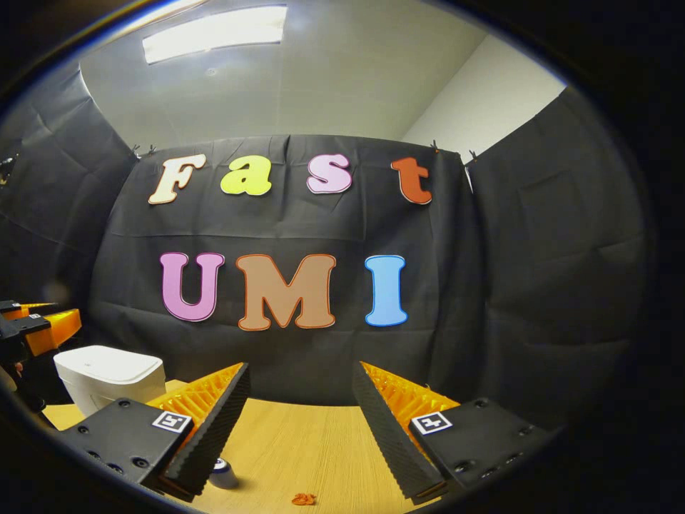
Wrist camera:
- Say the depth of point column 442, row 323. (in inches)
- approximately 33.4 inches
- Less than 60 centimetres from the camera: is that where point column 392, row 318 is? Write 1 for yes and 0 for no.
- 0
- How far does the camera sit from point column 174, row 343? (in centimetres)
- approximately 65.0 centimetres
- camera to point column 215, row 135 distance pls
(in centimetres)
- approximately 210.2 centimetres
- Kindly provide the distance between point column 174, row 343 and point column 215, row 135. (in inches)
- approximately 103.1 inches
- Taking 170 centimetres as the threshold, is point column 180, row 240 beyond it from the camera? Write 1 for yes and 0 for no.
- 0
